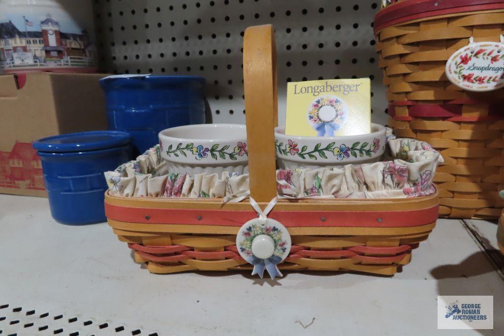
<question>distance camera the white ceramic bowl at 328,149</question>
<answer>42.0 centimeters.</answer>
<question>Would the woven wicker basket at 304,219 go between two walls 10 centimeters apart? Yes or no?</question>
<answer>No.</answer>
<question>Can you estimate how long the white ceramic bowl at 328,149 is?</question>
<answer>10.6 centimeters.</answer>
<question>what's the real distance the longaberger card at 329,107 to the small blue ceramic pot at 80,172</question>
<answer>31.8 centimeters.</answer>
